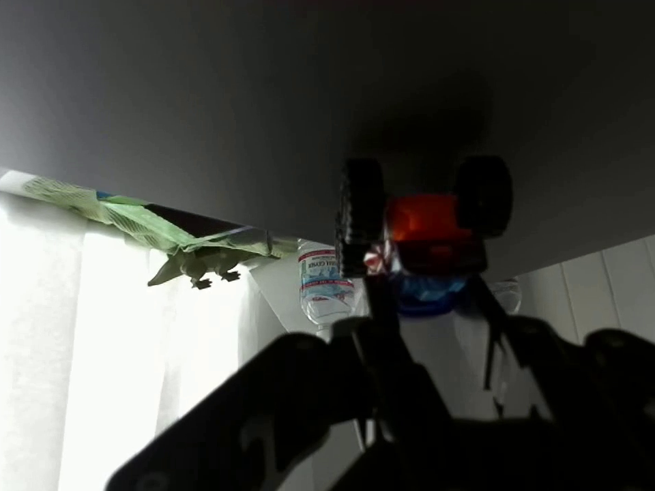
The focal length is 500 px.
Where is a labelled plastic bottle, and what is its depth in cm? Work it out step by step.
Pixel: (327, 292)
Endpoints: (299, 290), (354, 288)
Size in pixels = √((354 - 299)² + (290 - 288)²) = 55 px
Actual size ≈ 6.2 cm
Depth = focal length · actual size / size in pixels = 500 · 6.2 / 55 = 56.4 cm
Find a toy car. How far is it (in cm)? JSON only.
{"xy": [409, 237], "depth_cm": 13.4}
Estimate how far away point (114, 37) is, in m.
0.12
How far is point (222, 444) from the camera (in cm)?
8.8
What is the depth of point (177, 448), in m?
0.09
